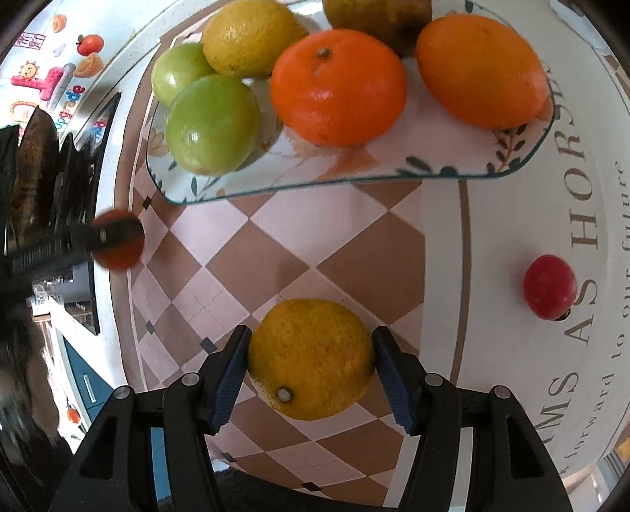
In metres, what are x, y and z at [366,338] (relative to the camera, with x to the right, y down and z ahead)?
(0.022, 0.035, 0.099)

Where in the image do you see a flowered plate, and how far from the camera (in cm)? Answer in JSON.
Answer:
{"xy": [352, 171], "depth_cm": 10.5}

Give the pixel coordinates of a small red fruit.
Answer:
(549, 287)

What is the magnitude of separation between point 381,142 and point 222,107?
0.257 ft

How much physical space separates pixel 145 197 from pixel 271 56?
0.582 ft

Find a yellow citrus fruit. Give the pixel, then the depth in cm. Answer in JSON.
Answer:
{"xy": [312, 348], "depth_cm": 8.9}

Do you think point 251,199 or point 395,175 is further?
point 251,199

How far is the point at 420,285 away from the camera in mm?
118

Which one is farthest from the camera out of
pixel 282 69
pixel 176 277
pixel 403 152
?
pixel 176 277

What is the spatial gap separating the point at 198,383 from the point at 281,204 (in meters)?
0.107

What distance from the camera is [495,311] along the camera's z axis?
0.103m

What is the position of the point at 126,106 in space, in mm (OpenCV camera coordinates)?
(-278, -228, 238)

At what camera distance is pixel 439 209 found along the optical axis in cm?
11.4

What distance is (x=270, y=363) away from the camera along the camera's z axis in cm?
9.0

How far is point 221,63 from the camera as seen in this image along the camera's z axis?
10.7cm

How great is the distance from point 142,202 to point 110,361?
252 mm

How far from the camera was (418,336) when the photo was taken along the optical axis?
0.118 meters

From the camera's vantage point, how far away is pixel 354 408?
0.424 feet

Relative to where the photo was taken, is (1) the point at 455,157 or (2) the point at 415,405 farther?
(1) the point at 455,157

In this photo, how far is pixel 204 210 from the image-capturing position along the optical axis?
167 mm
